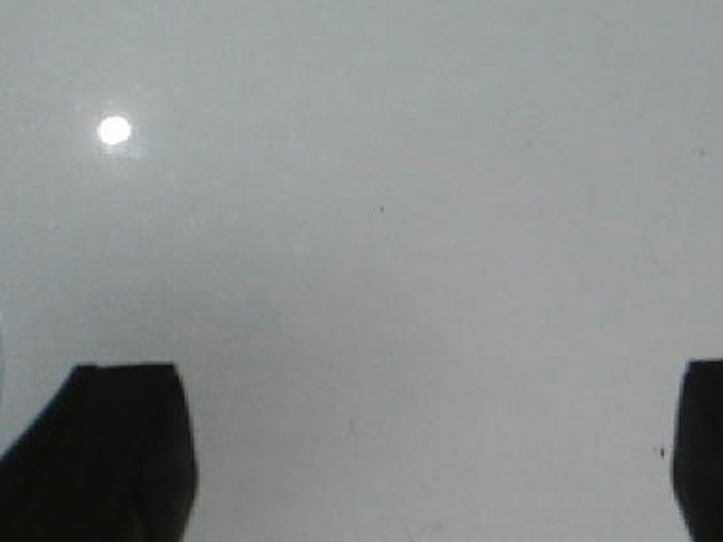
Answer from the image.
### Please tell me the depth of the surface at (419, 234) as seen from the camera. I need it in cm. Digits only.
49.8

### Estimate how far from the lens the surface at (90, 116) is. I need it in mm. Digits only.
518

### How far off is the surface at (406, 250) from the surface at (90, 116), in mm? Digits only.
189

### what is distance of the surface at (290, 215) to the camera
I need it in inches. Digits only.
19.7

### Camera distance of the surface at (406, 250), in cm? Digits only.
49.5

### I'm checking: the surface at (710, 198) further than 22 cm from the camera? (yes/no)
yes

